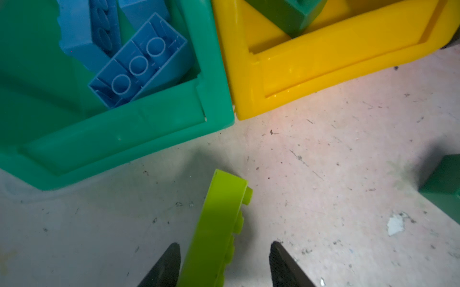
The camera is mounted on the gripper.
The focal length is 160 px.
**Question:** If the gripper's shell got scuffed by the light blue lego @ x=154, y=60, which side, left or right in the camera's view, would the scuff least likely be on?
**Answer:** right

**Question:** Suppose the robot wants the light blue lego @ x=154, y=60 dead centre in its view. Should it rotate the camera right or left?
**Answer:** left

